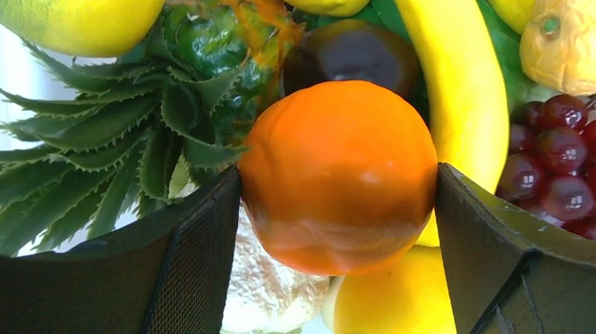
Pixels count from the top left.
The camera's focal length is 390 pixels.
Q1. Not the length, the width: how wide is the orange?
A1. 2.6 inches

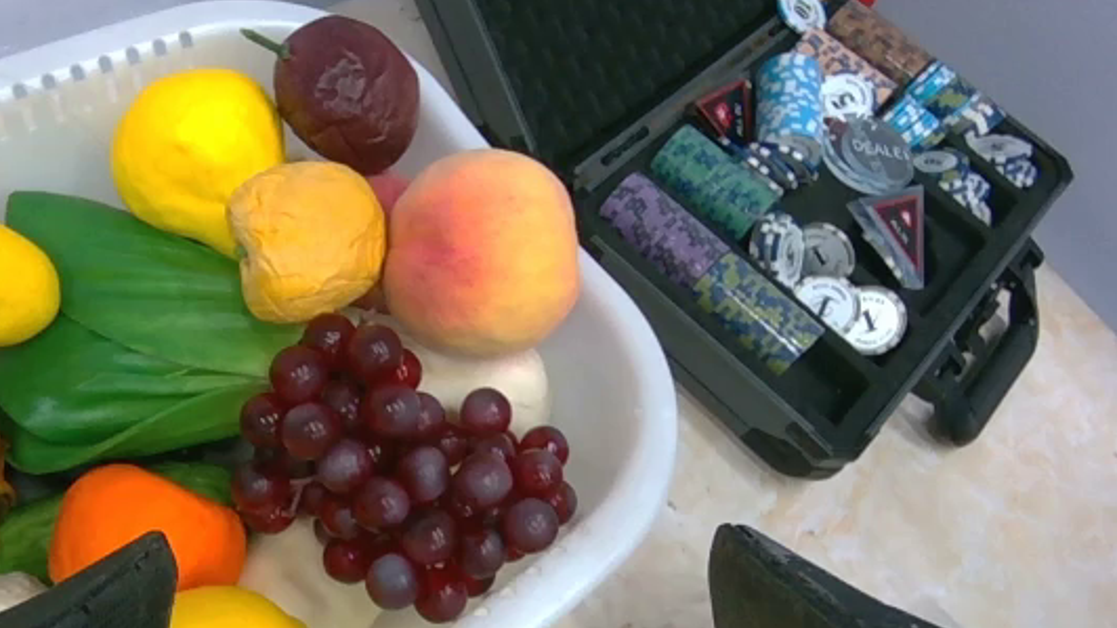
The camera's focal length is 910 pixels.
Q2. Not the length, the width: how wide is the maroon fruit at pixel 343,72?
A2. 2.5 inches

